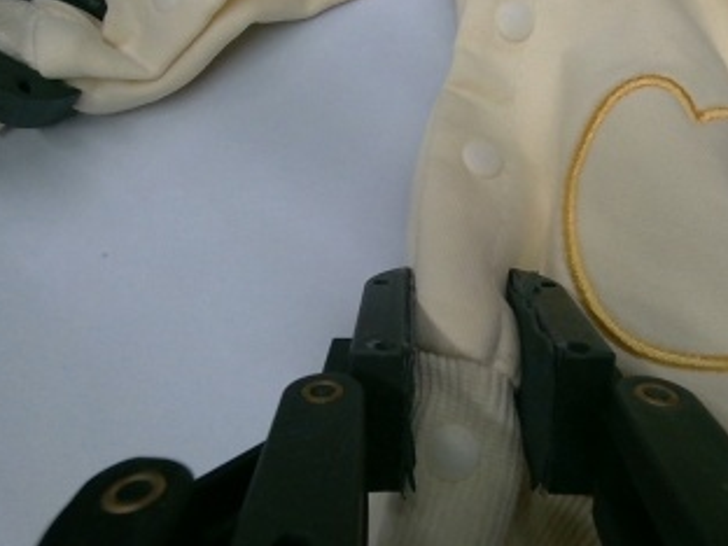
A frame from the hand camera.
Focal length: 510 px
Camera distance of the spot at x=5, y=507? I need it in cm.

Roughly 12.4 cm from the viewpoint.

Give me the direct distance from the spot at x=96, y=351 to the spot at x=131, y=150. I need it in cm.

5.8 cm or so.

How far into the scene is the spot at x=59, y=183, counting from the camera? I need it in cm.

Estimated at 15.3 cm.

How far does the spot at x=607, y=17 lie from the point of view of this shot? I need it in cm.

Close to 11.5 cm.

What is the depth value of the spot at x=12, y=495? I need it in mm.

Roughly 125 mm.

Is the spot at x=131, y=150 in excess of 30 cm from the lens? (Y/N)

N

